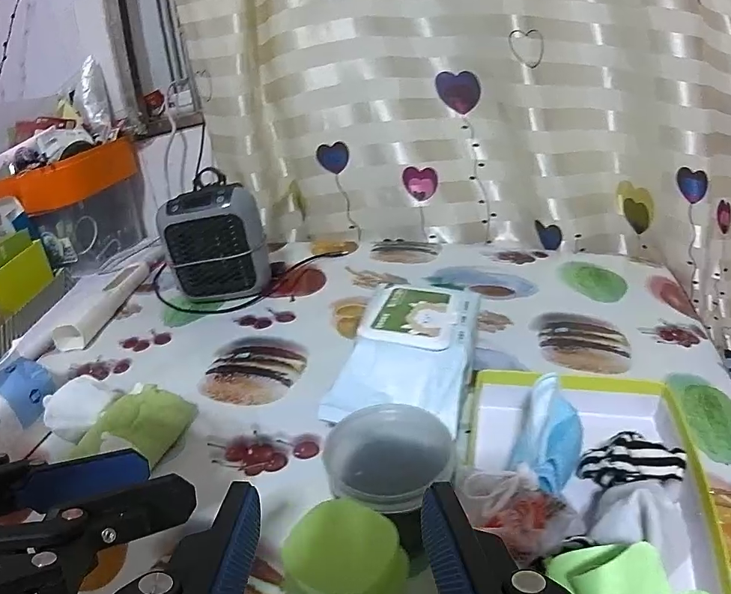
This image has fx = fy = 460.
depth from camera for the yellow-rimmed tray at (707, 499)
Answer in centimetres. The yellow-rimmed tray at (707, 499) sits about 19.6cm away.
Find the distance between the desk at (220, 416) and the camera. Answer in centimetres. Its depth is about 34.7cm.
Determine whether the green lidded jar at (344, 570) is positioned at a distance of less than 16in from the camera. yep
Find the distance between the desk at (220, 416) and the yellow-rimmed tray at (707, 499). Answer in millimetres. Roughly 355mm in a straight line.
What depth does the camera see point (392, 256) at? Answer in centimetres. It's about 60.5cm away.
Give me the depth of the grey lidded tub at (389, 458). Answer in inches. 8.8in from the camera.
